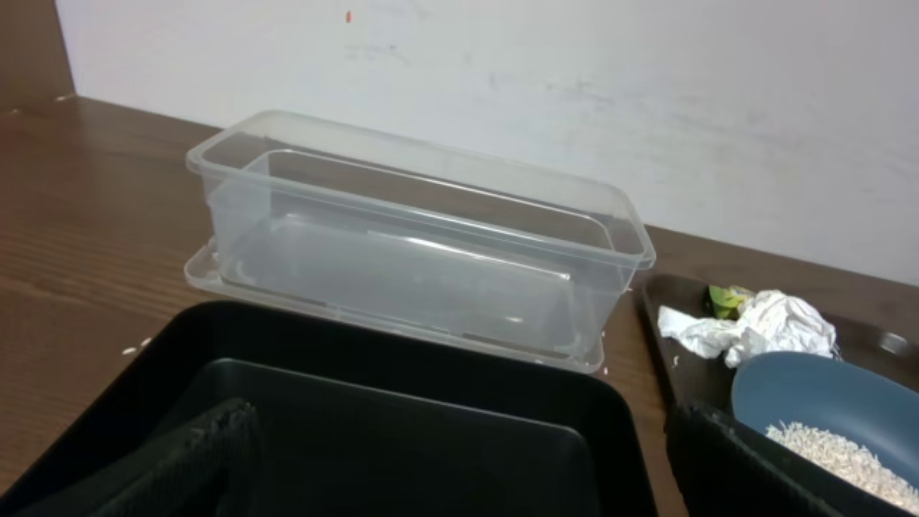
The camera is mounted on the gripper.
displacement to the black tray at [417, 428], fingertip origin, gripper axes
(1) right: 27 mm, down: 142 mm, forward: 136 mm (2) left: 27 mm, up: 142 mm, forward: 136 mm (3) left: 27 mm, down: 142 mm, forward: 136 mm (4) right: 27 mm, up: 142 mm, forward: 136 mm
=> (3) left: 27 mm, down: 142 mm, forward: 136 mm
